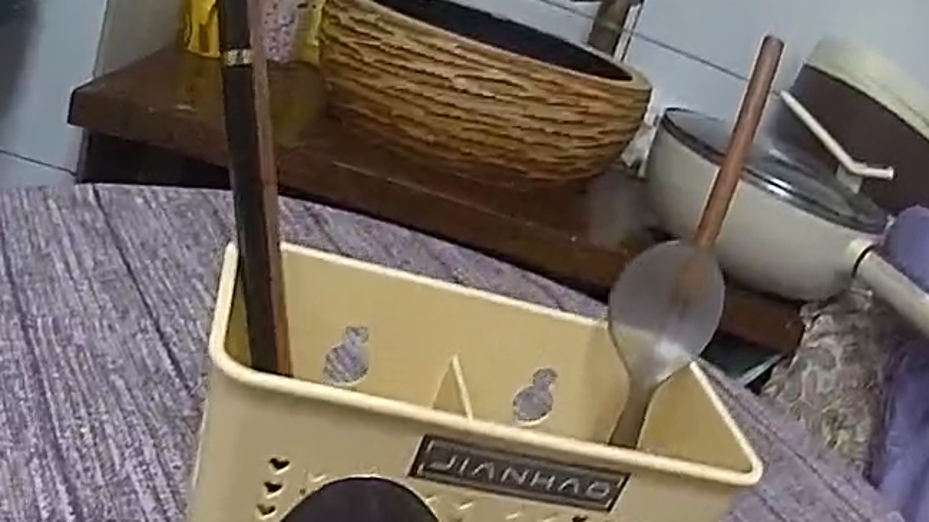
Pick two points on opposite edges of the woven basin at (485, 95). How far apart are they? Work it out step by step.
Real span ≈ 33.9 cm
Edge pixels: (320, 37), (623, 146)
Apparent span = √((623 − 320)² + (146 − 37)²) = 322 px
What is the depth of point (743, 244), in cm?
80.7
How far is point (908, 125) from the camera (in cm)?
90.1
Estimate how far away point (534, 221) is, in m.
0.82
